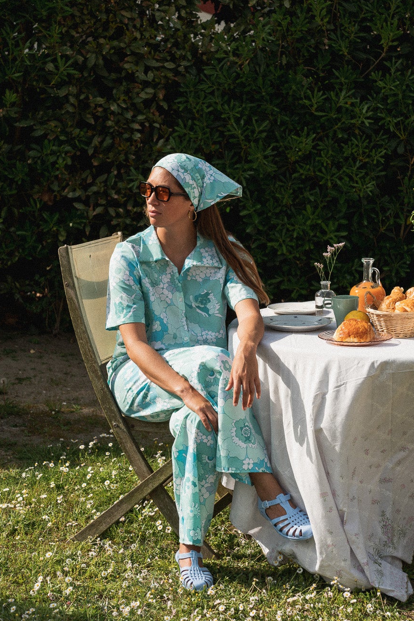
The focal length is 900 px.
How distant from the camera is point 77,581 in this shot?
3.46 meters

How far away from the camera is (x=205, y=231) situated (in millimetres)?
3871

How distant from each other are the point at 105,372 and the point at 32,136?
2.97 m

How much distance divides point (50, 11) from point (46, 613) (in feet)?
13.8

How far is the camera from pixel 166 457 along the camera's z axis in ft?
15.7

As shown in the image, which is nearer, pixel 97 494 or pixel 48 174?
pixel 97 494

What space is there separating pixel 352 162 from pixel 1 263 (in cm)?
258

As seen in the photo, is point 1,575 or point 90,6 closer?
point 1,575

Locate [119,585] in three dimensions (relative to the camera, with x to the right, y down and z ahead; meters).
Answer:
(-0.33, 1.04, 3.41)

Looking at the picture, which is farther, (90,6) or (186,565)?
(90,6)

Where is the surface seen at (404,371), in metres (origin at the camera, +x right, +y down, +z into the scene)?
(0.68, 0.21, 3.11)

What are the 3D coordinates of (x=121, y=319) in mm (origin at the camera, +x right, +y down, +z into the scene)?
(-345, 36, 3639)

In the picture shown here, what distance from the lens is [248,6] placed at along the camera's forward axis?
6.08 m

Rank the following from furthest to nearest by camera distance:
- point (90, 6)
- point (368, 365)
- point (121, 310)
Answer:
point (90, 6)
point (121, 310)
point (368, 365)

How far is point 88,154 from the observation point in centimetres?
629

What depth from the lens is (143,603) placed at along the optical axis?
3.28 metres

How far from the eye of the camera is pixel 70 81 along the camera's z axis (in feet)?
20.1

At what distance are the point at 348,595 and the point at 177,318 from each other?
1.30m

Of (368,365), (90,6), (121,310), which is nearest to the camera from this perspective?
(368,365)

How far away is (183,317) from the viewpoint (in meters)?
3.81

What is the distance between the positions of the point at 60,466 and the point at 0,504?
1.57ft

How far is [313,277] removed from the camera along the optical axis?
21.1ft

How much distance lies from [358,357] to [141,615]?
119 centimetres
